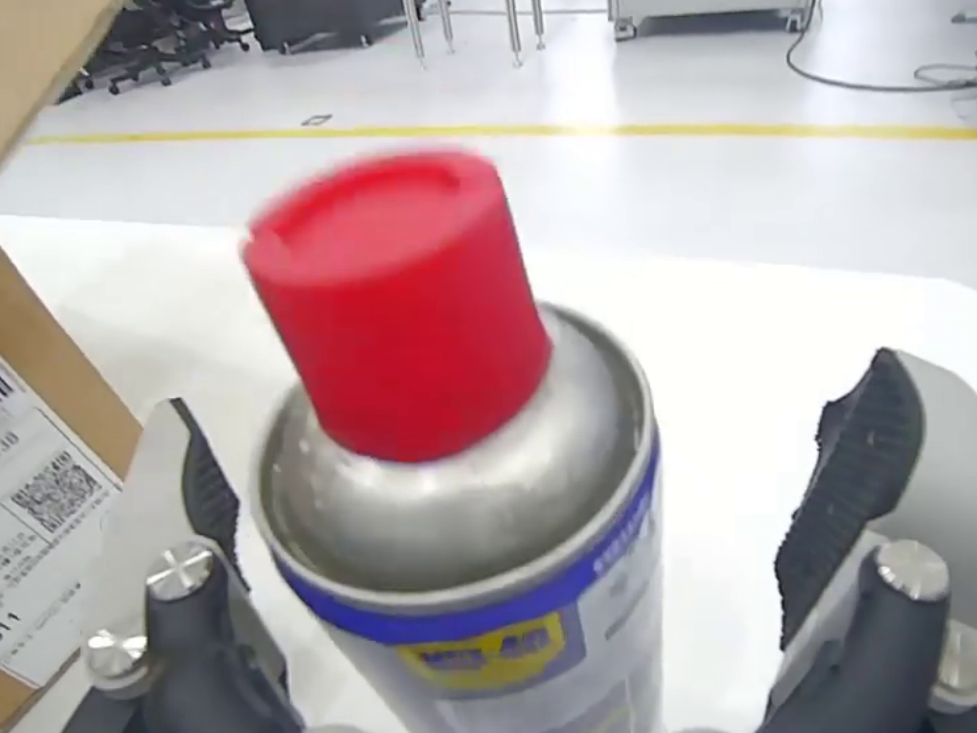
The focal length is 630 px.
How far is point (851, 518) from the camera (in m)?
0.086
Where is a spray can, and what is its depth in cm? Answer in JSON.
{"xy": [456, 472], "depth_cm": 8.6}
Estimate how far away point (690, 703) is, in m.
0.202
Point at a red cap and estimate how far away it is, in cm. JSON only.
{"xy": [386, 273], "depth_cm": 6.9}
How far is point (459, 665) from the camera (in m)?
0.089
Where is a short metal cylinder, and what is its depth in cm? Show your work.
Pixel: (487, 583)
Edge pixels: (319, 618), (658, 508)
Apparent size = sqrt((658 - 319)**2 + (618 - 508)**2) = 356 px
Real size ~ 5.1 cm
Depth = focal length * real size / apparent size = 630 * 5.1 / 356 = 9.0 cm
